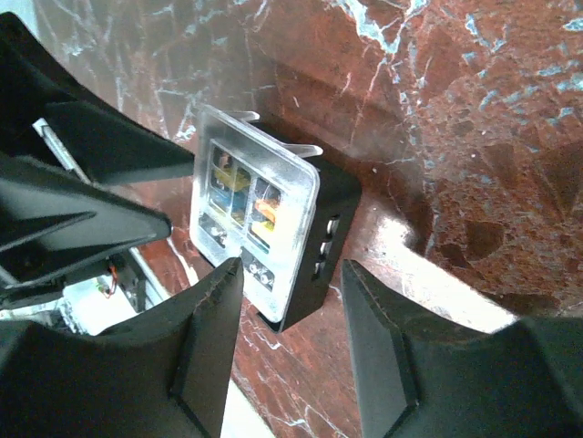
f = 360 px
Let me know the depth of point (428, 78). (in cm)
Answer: 13.2 cm
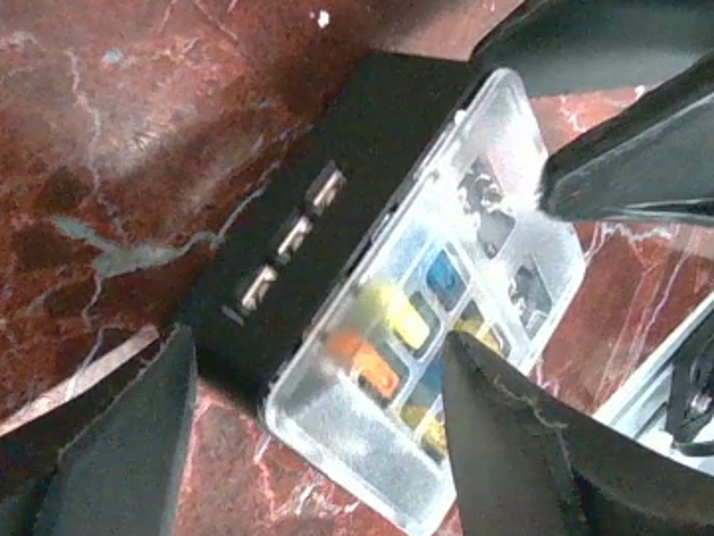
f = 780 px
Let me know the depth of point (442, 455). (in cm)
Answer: 17.8 cm
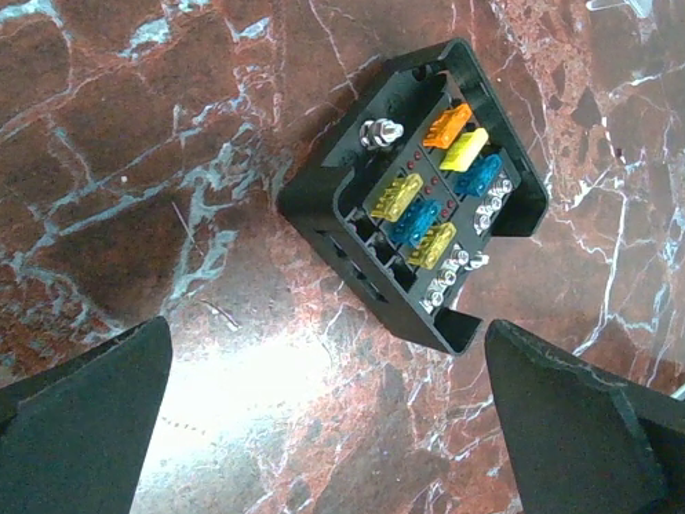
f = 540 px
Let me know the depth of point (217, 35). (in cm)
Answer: 16.9 cm
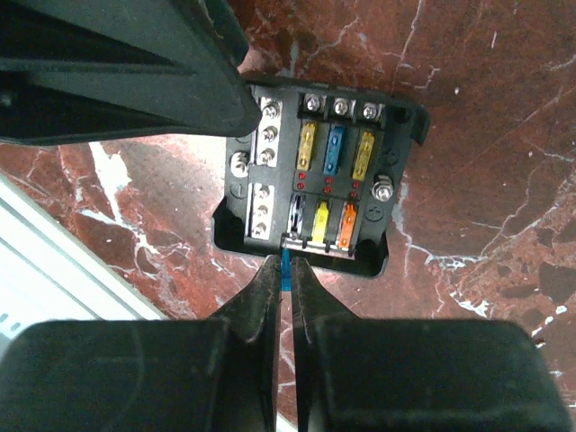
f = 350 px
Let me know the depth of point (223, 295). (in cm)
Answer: 23.8 cm
